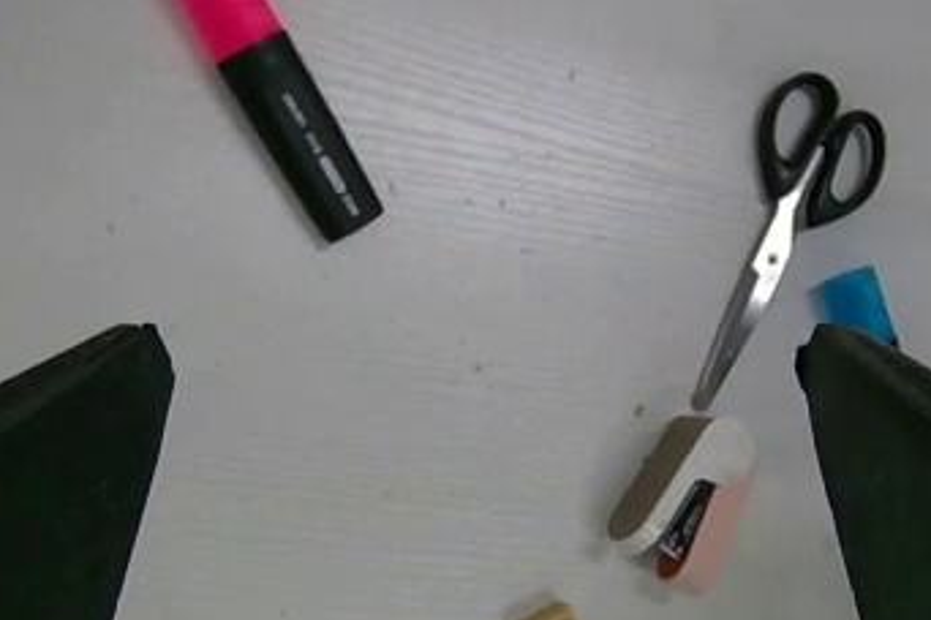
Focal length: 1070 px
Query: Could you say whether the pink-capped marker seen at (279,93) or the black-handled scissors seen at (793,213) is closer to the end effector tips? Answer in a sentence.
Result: The pink-capped marker is nearer.
